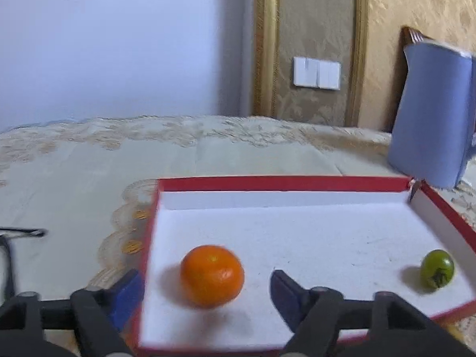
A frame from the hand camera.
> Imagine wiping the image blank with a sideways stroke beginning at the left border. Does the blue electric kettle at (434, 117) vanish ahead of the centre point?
No.
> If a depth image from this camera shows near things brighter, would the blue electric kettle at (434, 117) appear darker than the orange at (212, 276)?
Yes.
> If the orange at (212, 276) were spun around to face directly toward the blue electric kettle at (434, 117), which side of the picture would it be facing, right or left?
Right.
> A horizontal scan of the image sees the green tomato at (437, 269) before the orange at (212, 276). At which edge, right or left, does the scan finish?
Left.
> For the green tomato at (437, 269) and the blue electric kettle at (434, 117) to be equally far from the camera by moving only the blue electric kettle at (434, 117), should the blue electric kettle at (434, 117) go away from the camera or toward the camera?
Toward the camera.
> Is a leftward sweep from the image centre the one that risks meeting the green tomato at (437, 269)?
No.
